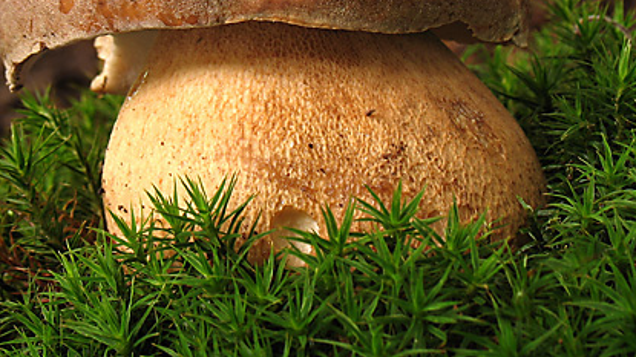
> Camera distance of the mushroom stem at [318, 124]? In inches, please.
9 inches
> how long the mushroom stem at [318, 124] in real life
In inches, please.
4 inches
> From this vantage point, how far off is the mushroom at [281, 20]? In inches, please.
8 inches
